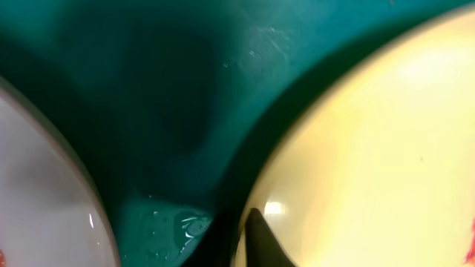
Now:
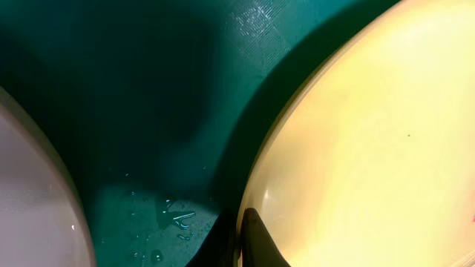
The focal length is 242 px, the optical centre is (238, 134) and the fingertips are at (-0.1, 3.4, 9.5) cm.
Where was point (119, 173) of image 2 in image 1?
[136, 185]
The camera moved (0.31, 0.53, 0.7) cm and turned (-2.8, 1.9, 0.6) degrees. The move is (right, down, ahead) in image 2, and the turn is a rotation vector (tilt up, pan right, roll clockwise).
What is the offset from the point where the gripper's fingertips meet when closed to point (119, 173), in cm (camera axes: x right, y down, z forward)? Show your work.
Same point in image 1: (136, 185)
Lens distortion: small
Without the rotation = (136, 185) rotated by (2.8, -1.9, -0.6) degrees = (128, 175)
Parallax in x = 128 - 119 = 9 px, too small to triangulate
Depth by eye ~ 8.6 cm
Right of the camera = (x - centre x) * depth / focal length = (119 - 238) * 8.6 / 242 = -4.2 cm
Down from the camera = (y - centre y) * depth / focal length = (173 - 134) * 8.6 / 242 = 1.4 cm
From the fingertips = (right, down, depth) - fingertips = (-4.2, 1.4, 8.6) - (-0.1, 3.4, 9.5) = (-4.1, -2.0, -0.9) cm
Between the fingers? no
